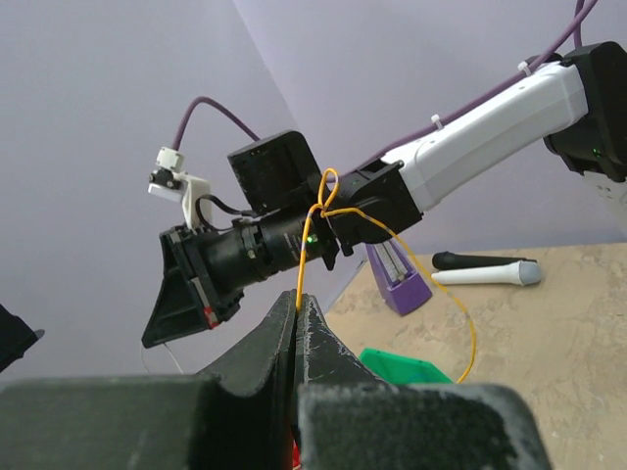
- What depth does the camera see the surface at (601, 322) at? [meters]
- Approximately 0.618 m
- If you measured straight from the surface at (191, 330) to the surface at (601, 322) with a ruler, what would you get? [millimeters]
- Approximately 639 mm
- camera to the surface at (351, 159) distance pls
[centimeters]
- Approximately 105.2 cm
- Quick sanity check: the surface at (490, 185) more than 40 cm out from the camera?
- Yes
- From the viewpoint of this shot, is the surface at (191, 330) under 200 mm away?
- No
